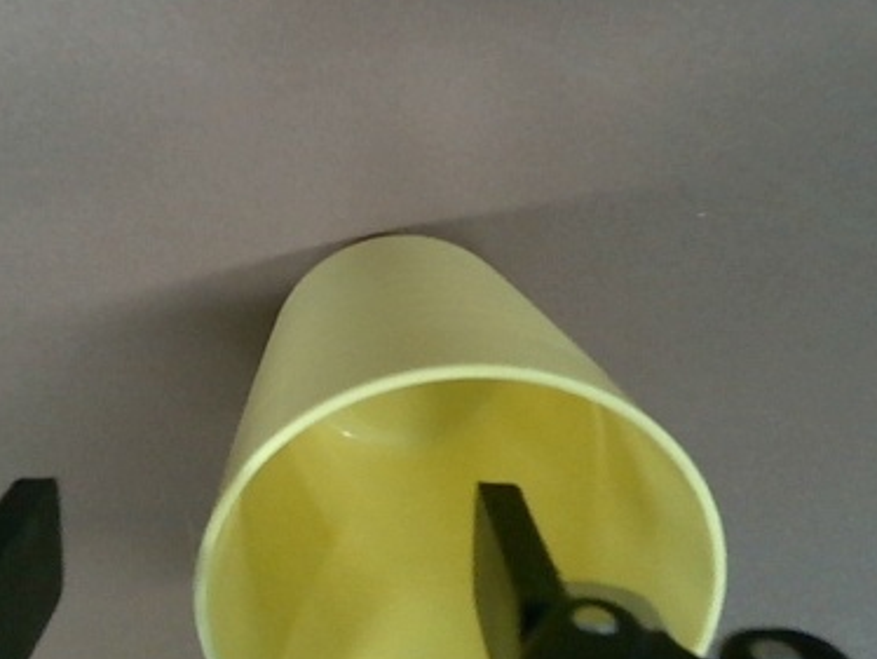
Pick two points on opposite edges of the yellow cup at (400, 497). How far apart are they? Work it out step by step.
Physical size ≈ 6.3 cm
Edges: (197, 577), (634, 406)
Apparent size = √((634 - 197)² + (577 - 406)²) = 469 px
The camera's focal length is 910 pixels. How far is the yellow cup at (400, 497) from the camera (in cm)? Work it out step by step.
Depth = focal length · physical size / apparent size = 910 · 6.3 / 469 = 12.2 cm
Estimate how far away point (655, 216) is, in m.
0.202
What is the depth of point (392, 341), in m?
0.131
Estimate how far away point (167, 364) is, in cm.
20.9
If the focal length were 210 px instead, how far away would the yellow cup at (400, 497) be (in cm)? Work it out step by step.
Depth = focal length · physical size / apparent size = 210 · 6.3 / 469 = 2.8 cm
